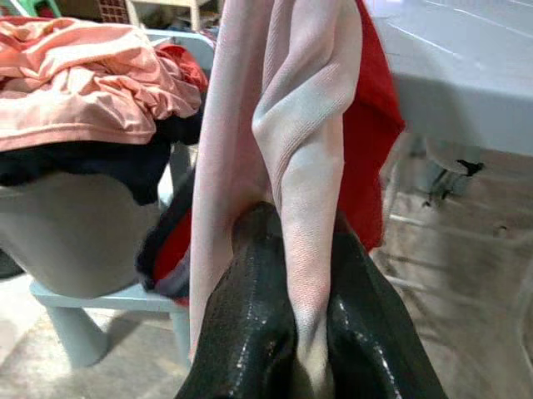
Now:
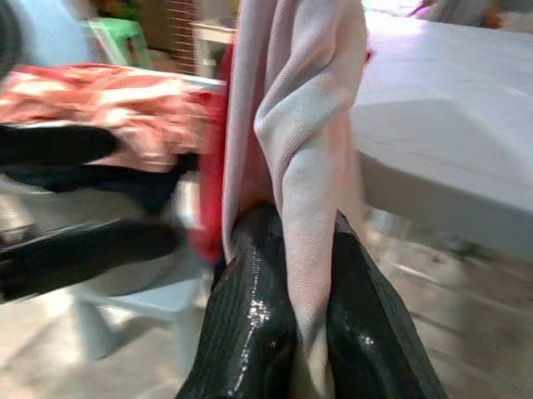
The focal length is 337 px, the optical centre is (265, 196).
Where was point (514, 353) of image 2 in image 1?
[494, 276]
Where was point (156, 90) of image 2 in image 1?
[118, 44]
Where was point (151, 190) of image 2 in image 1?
[137, 166]
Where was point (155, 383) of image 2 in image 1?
[158, 378]
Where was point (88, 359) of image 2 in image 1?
[79, 367]
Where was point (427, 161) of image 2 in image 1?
[500, 78]
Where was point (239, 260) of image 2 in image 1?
on the gripper
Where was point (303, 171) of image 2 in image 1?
moved
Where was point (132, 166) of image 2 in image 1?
[111, 139]
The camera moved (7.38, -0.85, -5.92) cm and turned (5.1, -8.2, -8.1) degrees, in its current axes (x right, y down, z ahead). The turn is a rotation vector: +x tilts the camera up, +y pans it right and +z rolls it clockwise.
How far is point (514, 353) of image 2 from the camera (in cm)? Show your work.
In image 1: (494, 276)
Lens distortion: small
Without the rotation = (494, 276) rotated by (-5.1, 8.2, 8.1) degrees = (563, 361)
Disparity in x = 563 − 514 = 49 px
Pixels from centre = 563 − 265 = 298 px
Depth = (focal length × move right − pixels from centre × move ahead) / disparity = (337 × 7.38 − 298 × (-5.92)) / 49 = (2487.06 − (-1764.16)) / 49 = 4251.22 / 49 = 86.8 cm
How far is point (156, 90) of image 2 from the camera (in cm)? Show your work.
In image 1: (118, 44)
Lens distortion: small
Without the rotation = (118, 44) rotated by (-5.1, 8.2, 8.1) degrees = (195, 70)
Disparity in x = 195 − 156 = 39 px
Pixels from centre = 195 − 265 = -70 px
Depth = (focal length × move right − pixels from centre × move ahead) / disparity = (337 × 7.38 − (-70) × (-5.92)) / 39 = (2487.06 − 414.4) / 39 = 2072.66 / 39 = 53.1 cm
